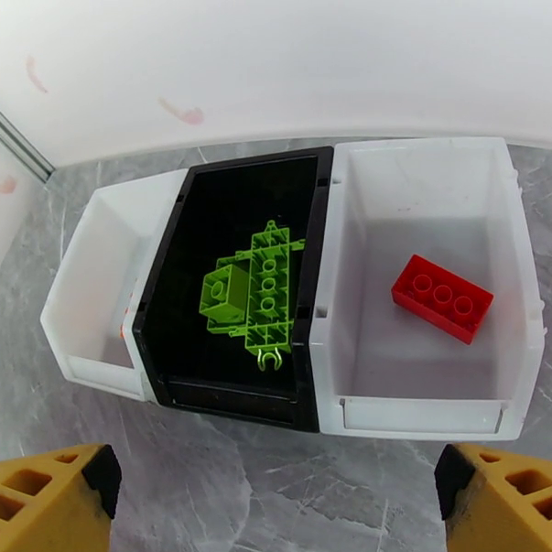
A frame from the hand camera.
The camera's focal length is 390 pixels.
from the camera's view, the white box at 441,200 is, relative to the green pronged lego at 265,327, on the right.
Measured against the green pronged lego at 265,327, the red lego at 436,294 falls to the right in the image.
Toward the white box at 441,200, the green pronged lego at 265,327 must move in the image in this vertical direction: up.
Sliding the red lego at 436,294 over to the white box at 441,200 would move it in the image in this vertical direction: up.
